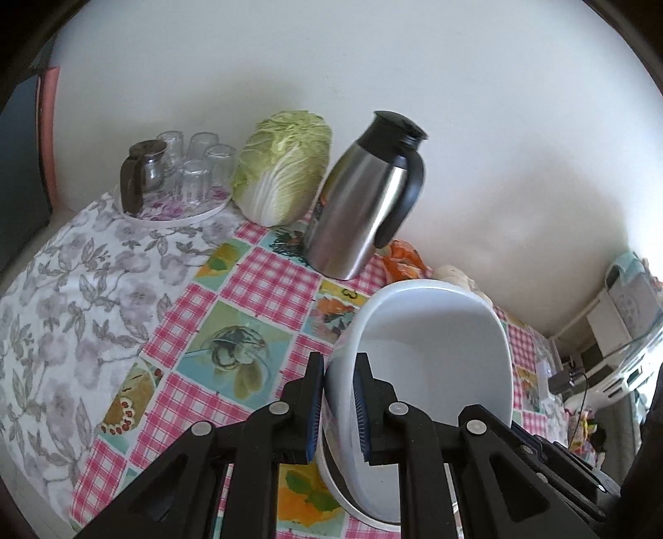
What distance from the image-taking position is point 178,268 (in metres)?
0.33

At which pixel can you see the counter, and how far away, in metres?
(257, 282), 0.363 metres

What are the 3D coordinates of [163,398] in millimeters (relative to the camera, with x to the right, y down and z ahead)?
(-192, 118, 217)

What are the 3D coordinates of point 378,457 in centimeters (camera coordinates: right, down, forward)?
(1.2, 4.8, 6.2)

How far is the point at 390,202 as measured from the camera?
1.111ft

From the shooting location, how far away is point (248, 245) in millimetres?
408

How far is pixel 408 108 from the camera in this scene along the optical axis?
14.80 inches

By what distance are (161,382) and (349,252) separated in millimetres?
326

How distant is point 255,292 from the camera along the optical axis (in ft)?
1.16

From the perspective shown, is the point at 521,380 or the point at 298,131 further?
the point at 521,380

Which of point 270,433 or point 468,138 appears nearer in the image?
point 270,433

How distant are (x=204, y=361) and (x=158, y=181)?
14.28 inches

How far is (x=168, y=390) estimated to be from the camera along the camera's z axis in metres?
0.23

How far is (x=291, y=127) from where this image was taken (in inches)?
11.87

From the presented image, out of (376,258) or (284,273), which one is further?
(376,258)

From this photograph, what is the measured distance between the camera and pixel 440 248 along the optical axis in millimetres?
572

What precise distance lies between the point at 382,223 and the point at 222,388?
0.907ft

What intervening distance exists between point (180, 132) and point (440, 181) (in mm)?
581
